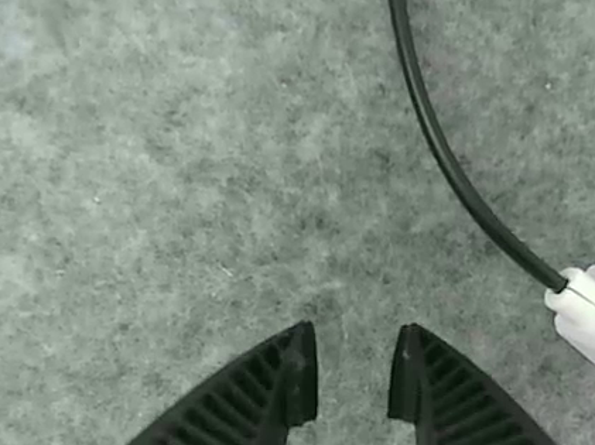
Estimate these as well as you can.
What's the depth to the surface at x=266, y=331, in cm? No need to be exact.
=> ~14 cm
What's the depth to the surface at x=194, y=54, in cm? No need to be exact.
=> ~14 cm
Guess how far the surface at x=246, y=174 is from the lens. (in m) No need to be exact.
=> ~0.14 m
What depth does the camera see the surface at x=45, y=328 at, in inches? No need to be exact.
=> ~6 in
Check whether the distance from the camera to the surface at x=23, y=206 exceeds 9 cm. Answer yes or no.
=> yes
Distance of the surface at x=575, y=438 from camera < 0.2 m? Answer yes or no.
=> yes
